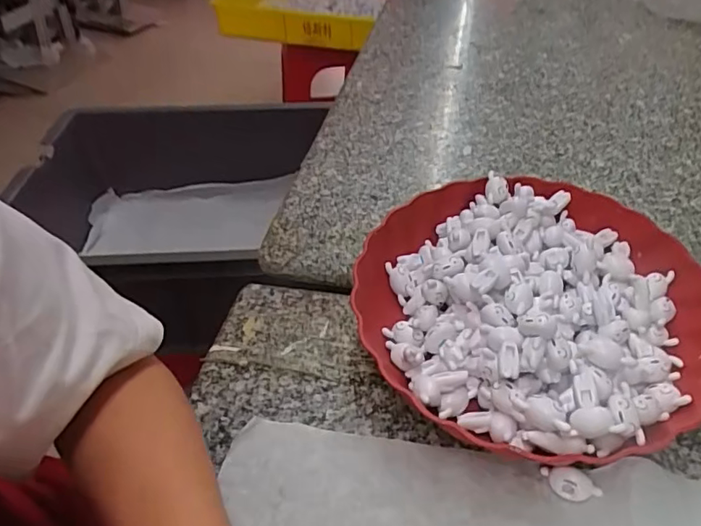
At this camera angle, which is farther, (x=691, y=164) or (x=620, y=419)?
(x=691, y=164)

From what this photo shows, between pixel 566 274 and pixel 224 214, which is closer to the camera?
pixel 566 274

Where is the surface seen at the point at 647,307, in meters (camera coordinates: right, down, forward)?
(0.208, 0.031, 0.370)

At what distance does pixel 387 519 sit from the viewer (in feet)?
1.012

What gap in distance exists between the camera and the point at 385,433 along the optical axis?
35.2 cm

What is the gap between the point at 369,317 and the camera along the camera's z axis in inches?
15.12

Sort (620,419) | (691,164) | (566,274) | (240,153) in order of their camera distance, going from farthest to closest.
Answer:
(240,153) > (691,164) > (566,274) > (620,419)

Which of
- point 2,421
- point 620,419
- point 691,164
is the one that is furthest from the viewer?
point 691,164

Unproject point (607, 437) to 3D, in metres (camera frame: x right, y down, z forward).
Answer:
(0.148, 0.100, 0.303)

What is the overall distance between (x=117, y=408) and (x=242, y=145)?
66.9cm

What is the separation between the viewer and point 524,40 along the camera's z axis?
828 millimetres

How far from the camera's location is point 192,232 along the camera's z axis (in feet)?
3.376

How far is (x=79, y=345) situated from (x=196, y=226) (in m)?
0.757

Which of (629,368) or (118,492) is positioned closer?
(118,492)

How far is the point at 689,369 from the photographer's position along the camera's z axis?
34.6 cm

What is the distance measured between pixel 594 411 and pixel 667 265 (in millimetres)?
160

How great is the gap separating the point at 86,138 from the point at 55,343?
758 millimetres

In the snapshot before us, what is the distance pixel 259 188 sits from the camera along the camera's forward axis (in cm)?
97.7

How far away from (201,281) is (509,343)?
1.286 ft

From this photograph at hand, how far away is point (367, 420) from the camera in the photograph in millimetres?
358

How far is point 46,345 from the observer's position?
0.895ft

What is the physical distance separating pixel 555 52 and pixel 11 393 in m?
0.775

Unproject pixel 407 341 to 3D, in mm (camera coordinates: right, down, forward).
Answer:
(40, 55, 383)
